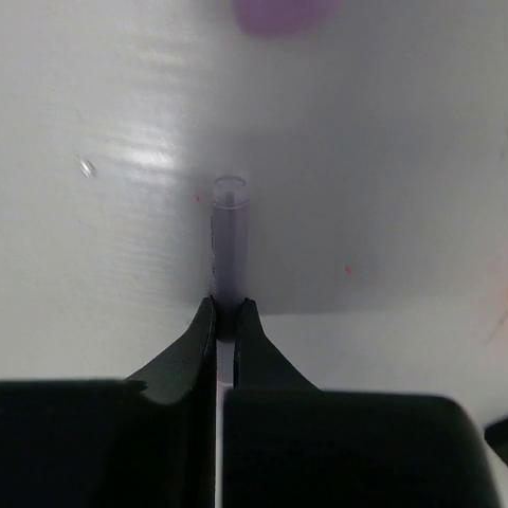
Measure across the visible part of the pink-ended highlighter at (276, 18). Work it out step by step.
Physical span ≈ 2.1 cm
Opposite edges: (237, 18), (325, 18)
Apparent span = 325 − 237 = 88 px
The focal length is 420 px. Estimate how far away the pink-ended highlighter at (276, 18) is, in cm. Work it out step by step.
Distance = focal length × physical span ÷ apparent span = 420 × 2.1 ÷ 88 = 10.0 cm
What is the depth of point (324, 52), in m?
0.10
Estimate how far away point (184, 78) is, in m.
0.11
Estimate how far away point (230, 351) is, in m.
0.10
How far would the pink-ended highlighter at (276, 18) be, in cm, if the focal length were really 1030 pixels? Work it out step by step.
Distance = focal length × physical span ÷ apparent span = 1030 × 2.1 ÷ 88 = 24.6 cm
